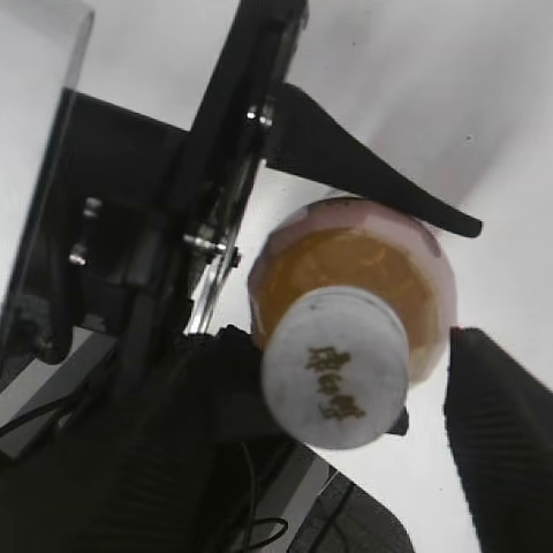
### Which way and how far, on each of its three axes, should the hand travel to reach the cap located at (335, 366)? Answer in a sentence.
It's 0.0 inches right, 0.3 inches up and 0.3 inches back.

